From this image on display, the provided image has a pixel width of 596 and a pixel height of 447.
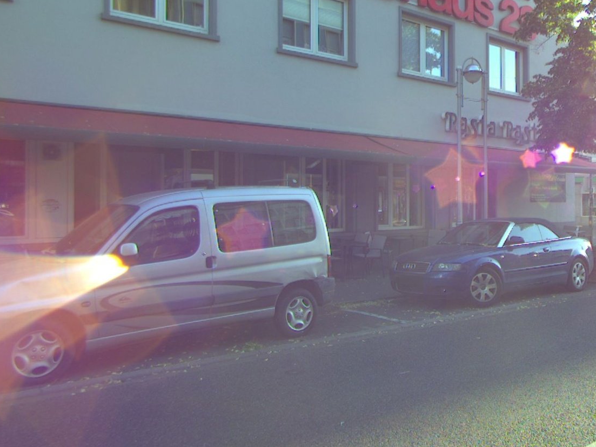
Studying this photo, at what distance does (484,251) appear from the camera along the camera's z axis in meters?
8.16

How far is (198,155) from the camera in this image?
15833 mm

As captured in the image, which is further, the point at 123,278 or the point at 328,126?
the point at 328,126

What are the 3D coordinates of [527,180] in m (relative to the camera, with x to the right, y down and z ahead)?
(7.22, -1.27, 15.92)

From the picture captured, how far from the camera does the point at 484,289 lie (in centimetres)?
803

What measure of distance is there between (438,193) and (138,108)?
7.72 meters

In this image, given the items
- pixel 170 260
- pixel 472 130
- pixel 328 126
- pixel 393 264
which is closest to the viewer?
pixel 170 260

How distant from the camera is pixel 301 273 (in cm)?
651

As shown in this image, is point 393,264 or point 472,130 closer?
point 393,264

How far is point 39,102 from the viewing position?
902 centimetres

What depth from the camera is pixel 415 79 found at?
13.3 m

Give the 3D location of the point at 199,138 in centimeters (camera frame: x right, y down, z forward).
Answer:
(-151, -128, 858)

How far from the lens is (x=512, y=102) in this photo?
15368mm

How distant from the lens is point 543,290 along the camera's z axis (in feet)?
30.0

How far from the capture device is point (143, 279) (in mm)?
5512

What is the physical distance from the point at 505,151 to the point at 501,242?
248 inches

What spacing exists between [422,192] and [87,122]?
331 inches

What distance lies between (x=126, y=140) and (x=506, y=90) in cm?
1171

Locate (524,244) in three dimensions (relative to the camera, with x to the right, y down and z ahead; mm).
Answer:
(3850, 358, 8618)

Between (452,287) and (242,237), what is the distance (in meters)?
3.36

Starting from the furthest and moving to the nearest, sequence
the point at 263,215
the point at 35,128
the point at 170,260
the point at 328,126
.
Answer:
the point at 328,126 > the point at 35,128 > the point at 263,215 > the point at 170,260

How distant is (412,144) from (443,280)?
516 centimetres

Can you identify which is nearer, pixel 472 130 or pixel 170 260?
pixel 170 260
